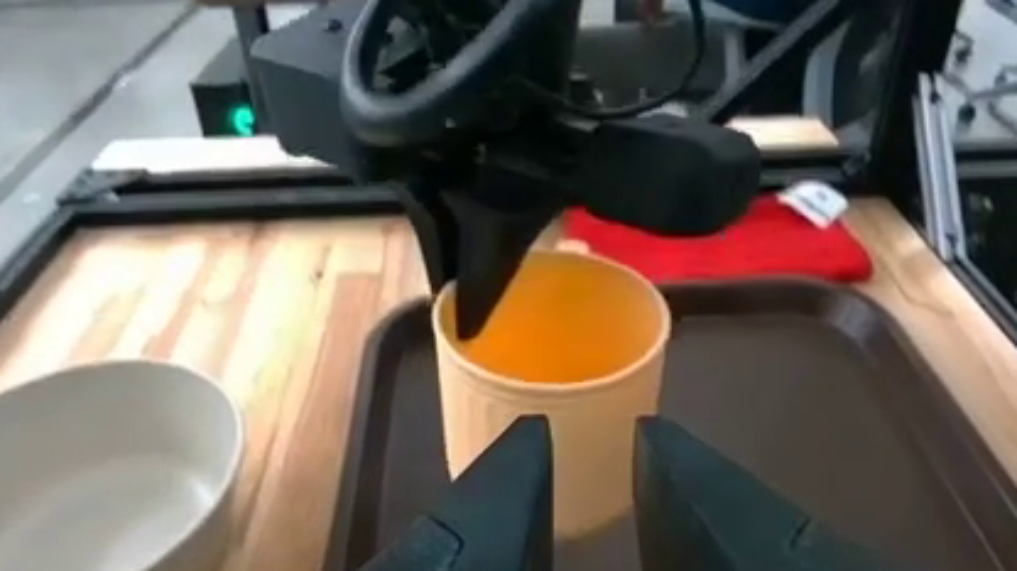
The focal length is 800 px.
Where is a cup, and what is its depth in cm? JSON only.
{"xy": [564, 354], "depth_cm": 33.9}
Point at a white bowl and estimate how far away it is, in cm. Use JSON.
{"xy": [52, 508], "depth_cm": 43.9}
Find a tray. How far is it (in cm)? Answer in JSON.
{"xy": [805, 388], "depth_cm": 51.0}
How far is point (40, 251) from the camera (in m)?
0.646
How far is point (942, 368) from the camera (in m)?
0.527
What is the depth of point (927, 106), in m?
0.661
